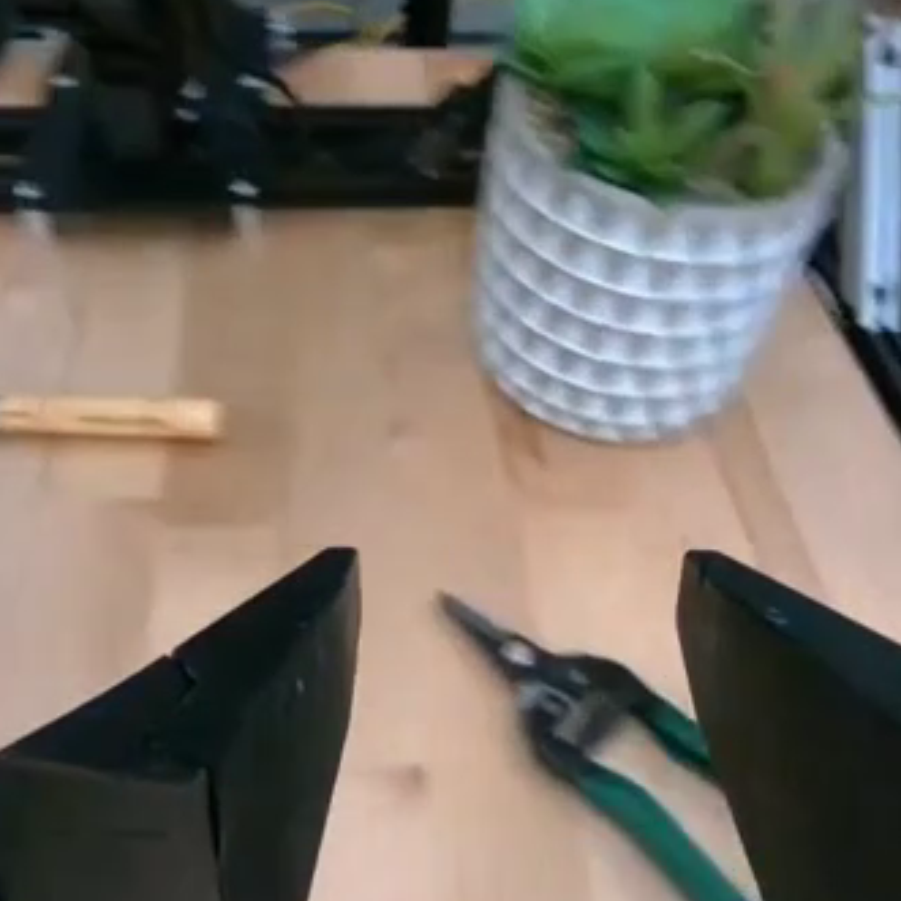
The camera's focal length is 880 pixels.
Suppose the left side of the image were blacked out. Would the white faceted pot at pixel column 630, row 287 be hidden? no
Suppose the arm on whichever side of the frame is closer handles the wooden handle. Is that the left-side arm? yes
